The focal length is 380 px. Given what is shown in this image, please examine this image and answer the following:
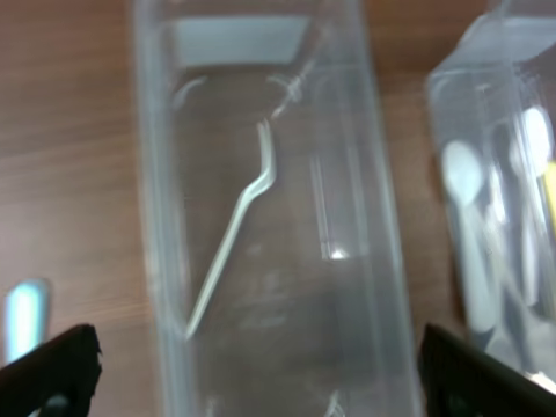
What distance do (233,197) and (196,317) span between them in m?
0.096

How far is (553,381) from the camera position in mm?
314

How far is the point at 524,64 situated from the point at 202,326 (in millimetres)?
364

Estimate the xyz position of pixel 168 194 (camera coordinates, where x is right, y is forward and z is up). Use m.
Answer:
(-0.084, 0.286, 0.011)

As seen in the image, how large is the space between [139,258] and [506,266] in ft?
0.984

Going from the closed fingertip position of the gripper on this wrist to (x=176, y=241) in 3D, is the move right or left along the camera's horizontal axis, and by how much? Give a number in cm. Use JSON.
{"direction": "left", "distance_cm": 7.2}

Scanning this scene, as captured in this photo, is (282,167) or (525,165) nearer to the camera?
(282,167)

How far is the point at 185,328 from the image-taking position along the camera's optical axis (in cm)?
27.6

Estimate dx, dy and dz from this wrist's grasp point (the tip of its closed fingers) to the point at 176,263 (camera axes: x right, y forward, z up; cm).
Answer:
(-7.1, 18.6, -0.8)

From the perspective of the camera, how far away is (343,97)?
32.2 centimetres

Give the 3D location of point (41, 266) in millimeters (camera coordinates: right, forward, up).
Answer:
(-172, 264, -43)

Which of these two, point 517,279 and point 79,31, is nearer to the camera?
point 79,31

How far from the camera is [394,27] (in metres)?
0.340

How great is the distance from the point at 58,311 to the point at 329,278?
203mm

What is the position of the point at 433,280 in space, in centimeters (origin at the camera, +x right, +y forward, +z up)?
(12.7, 31.4, -6.0)

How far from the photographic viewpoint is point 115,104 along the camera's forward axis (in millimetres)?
288

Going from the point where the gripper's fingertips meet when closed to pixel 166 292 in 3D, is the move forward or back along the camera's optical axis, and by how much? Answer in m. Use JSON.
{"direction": "forward", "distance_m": 0.182}

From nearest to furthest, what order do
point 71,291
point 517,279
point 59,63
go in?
point 71,291, point 59,63, point 517,279

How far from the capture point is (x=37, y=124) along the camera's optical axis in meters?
0.276

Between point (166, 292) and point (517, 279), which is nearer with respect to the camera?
point (166, 292)

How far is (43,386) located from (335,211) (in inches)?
10.11

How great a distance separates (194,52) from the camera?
0.278 m

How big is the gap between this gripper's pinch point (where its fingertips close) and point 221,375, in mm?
205

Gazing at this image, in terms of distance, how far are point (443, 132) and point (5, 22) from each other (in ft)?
1.212

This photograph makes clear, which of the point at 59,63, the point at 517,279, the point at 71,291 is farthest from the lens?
the point at 517,279

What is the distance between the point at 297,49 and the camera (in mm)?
298

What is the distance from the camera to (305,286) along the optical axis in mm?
296
